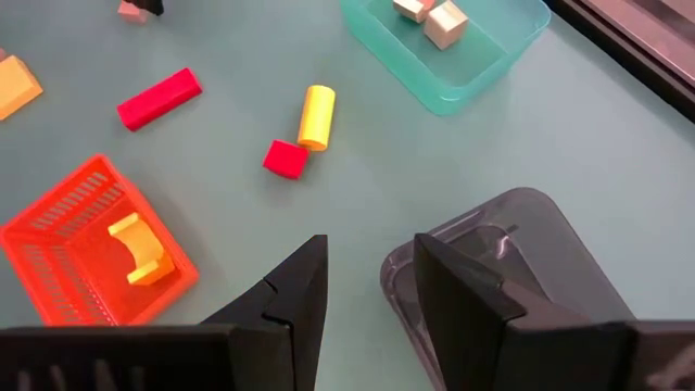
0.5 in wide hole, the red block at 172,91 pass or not No
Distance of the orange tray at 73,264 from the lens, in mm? About 348 mm.
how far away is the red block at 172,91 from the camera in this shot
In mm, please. The red block at 172,91 sits about 388 mm away.
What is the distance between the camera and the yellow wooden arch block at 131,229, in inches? 13.1 in.
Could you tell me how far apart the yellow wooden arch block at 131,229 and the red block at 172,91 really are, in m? About 0.157 m, straight-line.
